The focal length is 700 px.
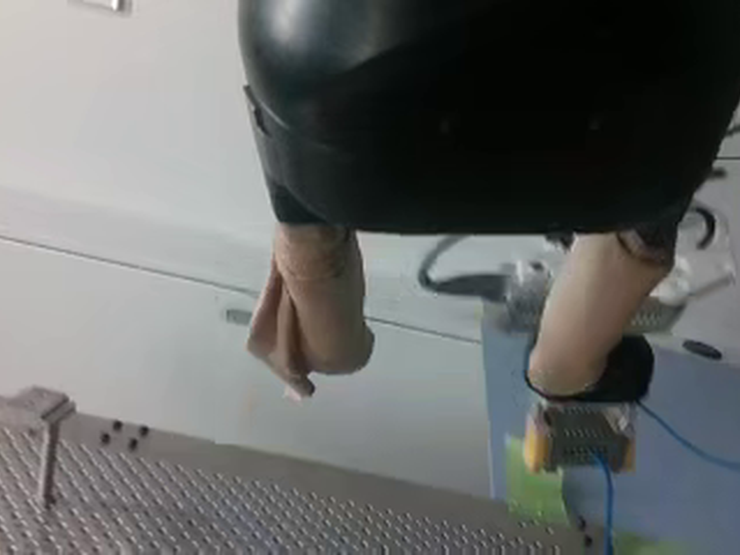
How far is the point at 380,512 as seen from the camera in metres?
0.719

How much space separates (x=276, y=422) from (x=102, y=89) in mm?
679

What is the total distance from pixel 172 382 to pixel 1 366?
289 mm

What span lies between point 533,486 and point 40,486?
51.4cm

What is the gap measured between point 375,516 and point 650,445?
0.452 metres

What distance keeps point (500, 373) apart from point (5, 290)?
0.826m

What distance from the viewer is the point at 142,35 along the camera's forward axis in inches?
50.70

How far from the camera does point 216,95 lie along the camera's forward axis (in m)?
1.309

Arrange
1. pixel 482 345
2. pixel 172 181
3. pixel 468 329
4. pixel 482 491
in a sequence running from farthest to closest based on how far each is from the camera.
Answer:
1. pixel 172 181
2. pixel 468 329
3. pixel 482 345
4. pixel 482 491

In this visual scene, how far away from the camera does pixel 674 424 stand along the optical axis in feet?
3.289

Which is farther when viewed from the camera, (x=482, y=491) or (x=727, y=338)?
(x=727, y=338)

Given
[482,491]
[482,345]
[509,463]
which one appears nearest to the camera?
[509,463]

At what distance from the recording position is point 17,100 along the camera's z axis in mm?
1347

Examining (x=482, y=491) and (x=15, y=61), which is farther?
(x=15, y=61)

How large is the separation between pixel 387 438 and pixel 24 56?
0.941 m

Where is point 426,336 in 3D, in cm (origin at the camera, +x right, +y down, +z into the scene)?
(9.8, 10.2, 120.3)

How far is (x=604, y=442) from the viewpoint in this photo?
1.301 feet

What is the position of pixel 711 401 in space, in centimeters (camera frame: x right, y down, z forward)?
(54.1, 19.6, 108.1)

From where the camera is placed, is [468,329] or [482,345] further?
[468,329]

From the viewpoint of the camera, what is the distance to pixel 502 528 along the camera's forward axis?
732 millimetres

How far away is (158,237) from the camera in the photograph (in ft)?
4.415

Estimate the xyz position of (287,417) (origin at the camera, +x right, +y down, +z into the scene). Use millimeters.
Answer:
(-143, 245, 1235)

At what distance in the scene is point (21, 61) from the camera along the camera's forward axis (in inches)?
52.15
